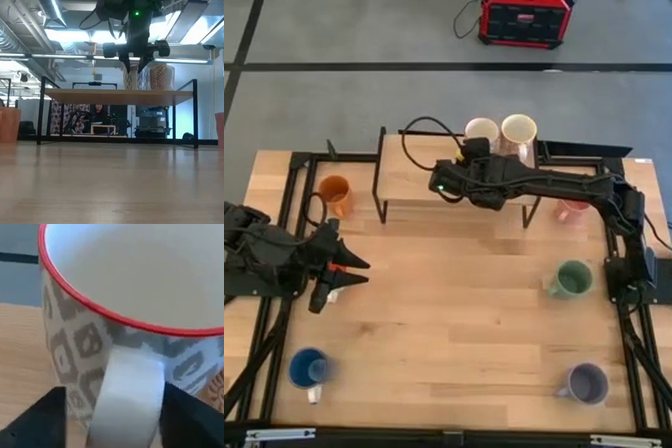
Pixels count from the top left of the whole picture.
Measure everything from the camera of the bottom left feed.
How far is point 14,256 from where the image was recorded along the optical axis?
1.626m

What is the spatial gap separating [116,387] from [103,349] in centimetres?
1.5

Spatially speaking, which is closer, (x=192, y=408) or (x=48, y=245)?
(x=192, y=408)

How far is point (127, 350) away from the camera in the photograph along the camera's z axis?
0.095 m

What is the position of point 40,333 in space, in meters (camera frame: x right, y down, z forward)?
(-0.046, -0.001, 0.207)

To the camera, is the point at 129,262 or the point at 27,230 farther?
the point at 27,230

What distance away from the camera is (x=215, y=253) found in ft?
0.448

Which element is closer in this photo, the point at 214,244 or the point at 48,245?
the point at 48,245

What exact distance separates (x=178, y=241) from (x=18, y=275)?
1504 millimetres

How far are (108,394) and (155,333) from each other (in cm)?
2.1

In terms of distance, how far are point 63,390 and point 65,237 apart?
0.058 metres

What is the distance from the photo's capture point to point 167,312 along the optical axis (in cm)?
14.6

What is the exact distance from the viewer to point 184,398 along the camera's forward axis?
94 mm

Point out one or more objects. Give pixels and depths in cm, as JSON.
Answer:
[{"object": "red-rimmed grey-patterned mug", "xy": [157, 315], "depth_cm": 14.7}]

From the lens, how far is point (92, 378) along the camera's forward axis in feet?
0.358

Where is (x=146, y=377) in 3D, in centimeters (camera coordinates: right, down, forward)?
(0.9, 1.1, 9.1)

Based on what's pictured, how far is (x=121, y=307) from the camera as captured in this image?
147mm

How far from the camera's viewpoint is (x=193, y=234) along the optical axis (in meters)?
0.138
